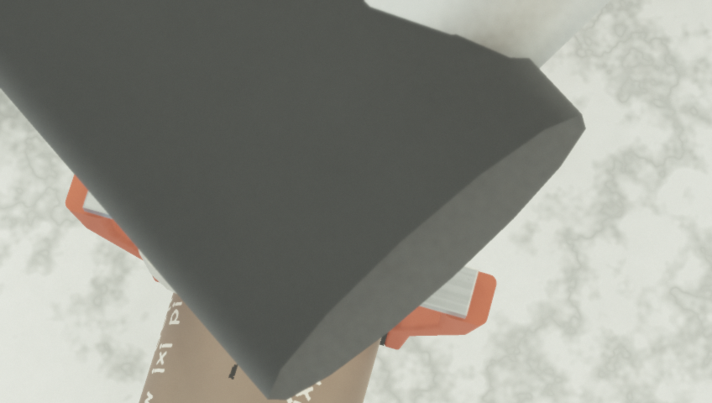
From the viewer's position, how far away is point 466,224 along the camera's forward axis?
1.365ft

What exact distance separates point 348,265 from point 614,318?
0.47 metres

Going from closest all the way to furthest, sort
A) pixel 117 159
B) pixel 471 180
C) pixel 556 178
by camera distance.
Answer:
pixel 471 180 < pixel 117 159 < pixel 556 178

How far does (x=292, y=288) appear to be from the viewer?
38.3 cm

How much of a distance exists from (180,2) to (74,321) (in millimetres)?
463

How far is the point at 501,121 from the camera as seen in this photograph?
387mm

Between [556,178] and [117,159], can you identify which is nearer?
[117,159]

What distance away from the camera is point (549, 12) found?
402mm

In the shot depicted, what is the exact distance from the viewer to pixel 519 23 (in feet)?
1.31

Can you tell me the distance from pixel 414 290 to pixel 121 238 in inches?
7.33

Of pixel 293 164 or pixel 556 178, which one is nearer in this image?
pixel 293 164

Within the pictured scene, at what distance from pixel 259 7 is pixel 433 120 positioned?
1.72 inches

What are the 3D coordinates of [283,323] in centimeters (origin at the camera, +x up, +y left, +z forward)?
(-2.6, 1.5, 38.8)

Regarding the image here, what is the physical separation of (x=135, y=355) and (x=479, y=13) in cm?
46.3

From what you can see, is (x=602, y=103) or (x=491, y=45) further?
(x=602, y=103)

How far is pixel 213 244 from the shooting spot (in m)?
0.39

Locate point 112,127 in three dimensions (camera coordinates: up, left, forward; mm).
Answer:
(16, 53, 399)

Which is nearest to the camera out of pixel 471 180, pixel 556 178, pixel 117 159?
pixel 471 180

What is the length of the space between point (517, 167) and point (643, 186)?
452 mm

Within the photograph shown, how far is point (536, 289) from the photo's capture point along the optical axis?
0.83 m

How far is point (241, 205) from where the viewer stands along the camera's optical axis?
38.4 centimetres

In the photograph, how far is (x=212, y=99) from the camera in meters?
0.39

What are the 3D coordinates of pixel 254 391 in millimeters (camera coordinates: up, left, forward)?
(-64, 34, 618)
